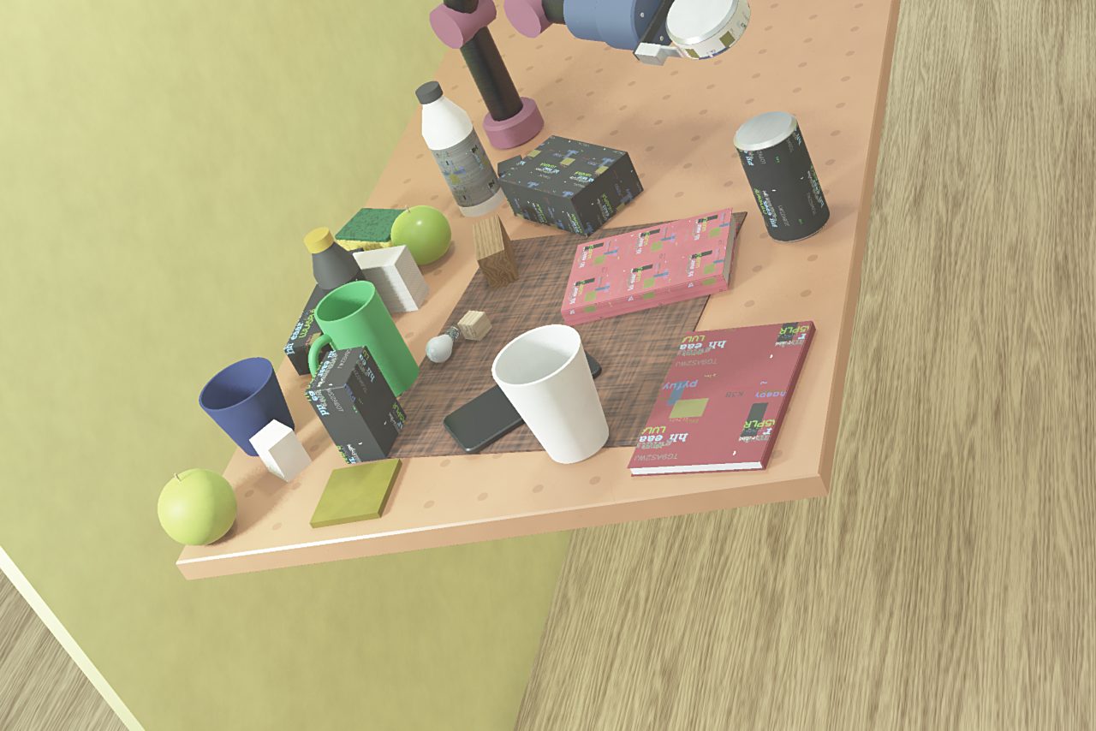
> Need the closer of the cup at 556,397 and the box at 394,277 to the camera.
the cup
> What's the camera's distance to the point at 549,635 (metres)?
about 2.9 m
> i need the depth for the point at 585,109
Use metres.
about 2.2 m
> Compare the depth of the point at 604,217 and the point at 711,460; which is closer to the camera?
the point at 711,460
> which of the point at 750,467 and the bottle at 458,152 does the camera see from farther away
the bottle at 458,152
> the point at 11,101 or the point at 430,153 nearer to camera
the point at 11,101
